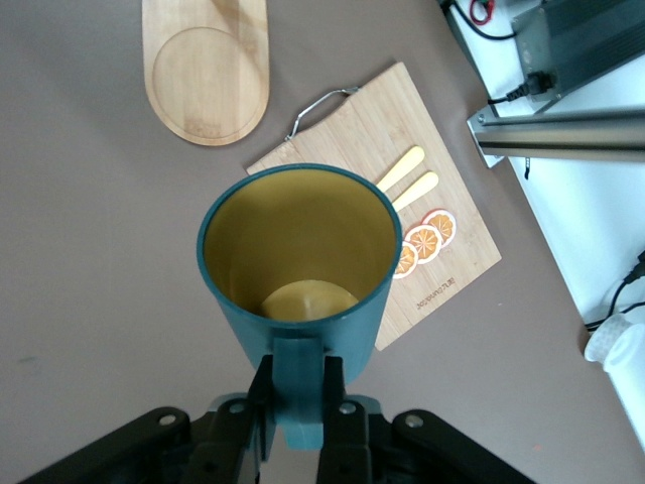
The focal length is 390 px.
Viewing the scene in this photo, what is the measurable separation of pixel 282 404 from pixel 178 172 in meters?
0.401

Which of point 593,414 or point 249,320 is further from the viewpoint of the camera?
point 593,414

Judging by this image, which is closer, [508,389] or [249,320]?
[249,320]

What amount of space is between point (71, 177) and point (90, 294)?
0.142 metres

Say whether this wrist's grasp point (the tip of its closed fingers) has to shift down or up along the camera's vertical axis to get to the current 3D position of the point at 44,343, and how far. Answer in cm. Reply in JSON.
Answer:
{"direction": "down", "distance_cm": 5.7}

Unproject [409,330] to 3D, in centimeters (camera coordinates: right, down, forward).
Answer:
(13.0, 13.0, 60.4)

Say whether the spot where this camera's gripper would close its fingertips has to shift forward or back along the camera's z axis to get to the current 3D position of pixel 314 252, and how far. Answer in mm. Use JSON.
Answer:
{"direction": "forward", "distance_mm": 47}

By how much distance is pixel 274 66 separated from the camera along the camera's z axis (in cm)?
46.6

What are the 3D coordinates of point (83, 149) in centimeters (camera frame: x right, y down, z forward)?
(-27.4, -10.9, 43.7)

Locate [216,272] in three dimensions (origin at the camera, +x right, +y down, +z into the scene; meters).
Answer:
(-0.045, 0.011, 0.162)

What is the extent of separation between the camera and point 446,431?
107 millimetres

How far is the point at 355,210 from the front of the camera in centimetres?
17.7

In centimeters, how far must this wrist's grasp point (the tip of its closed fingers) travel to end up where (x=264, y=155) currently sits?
37.5

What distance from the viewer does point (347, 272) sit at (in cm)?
21.4

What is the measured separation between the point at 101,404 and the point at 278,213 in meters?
0.483

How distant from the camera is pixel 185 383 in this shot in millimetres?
538

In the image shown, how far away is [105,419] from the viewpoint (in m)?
0.521

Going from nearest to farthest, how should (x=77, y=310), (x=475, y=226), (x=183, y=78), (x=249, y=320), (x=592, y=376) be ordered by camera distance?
(x=249, y=320), (x=183, y=78), (x=77, y=310), (x=475, y=226), (x=592, y=376)

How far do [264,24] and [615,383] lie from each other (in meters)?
0.882

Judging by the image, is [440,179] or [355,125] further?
[440,179]

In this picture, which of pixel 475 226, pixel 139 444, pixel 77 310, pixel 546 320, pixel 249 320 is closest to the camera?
pixel 139 444

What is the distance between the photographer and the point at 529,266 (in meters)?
0.636

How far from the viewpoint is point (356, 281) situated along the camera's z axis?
0.214m

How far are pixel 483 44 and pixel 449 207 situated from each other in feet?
0.744

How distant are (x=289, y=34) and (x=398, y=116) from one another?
166 mm

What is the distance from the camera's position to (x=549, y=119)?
0.429 m

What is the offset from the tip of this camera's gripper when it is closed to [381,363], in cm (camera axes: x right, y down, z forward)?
(9.7, 12.0, 44.5)
